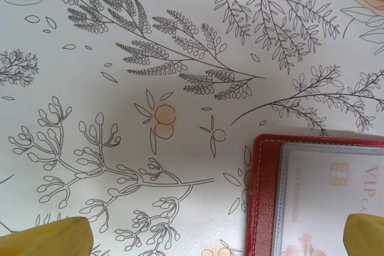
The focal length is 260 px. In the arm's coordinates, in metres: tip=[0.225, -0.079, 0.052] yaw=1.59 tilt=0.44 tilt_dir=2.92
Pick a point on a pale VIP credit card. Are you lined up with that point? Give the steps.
Pale VIP credit card: at (332, 232)
Where the gripper would land: (210, 196)
Error right in the image ≈ 0.063 m
Error up in the image ≈ -0.020 m
Image right, in the arm's axes = (cos(yaw), sin(yaw)) = (cos(1.59), sin(1.59)) = (-0.019, 1.000)
Image up, in the arm's axes = (-sin(yaw), cos(yaw)) = (-1.000, -0.019)
Move = error right × image right + error up × image up = 0.063 × (-0.019, 1.000) + (-0.020) × (-1.000, -0.019) = (0.019, 0.063) m
Target = tip + move = (0.225, -0.079) + (0.019, 0.063) = (0.244, -0.016) m
Distance to move = √(0.019² + 0.063²) = 0.066 m
Lined up (within 0.02 m)? 0.066 ≥ 0.02, so no
